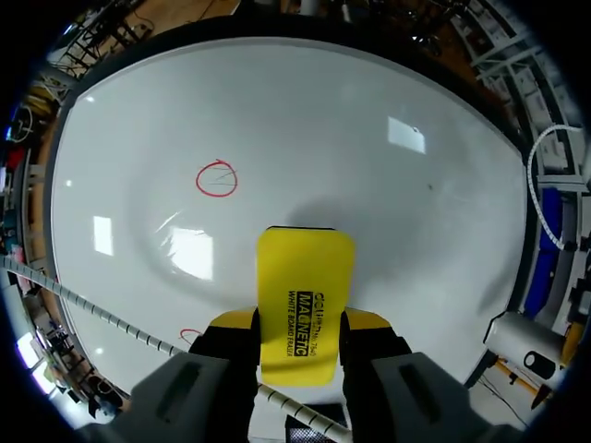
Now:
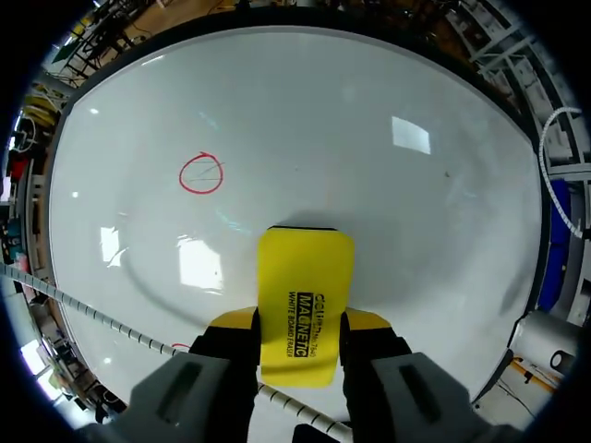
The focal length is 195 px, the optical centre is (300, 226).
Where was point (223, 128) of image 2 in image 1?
[236, 136]
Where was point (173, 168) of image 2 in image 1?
[188, 172]
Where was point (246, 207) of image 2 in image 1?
[259, 209]
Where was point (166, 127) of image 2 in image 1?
[178, 132]
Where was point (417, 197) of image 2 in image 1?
[410, 200]
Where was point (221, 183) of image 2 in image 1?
[235, 188]
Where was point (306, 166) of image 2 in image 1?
[312, 173]
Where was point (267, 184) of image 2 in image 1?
[278, 188]
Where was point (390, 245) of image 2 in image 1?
[384, 242]
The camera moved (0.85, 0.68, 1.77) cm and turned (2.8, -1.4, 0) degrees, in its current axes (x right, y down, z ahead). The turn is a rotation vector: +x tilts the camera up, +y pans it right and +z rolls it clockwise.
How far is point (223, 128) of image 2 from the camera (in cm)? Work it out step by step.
Match in image 1: (236, 136)
Lens distortion: too large to triangulate
Depth by eye: about 11.6 cm
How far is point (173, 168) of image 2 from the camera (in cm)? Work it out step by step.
Match in image 1: (188, 172)
Lens distortion: too large to triangulate
Depth by eye: about 11.7 cm
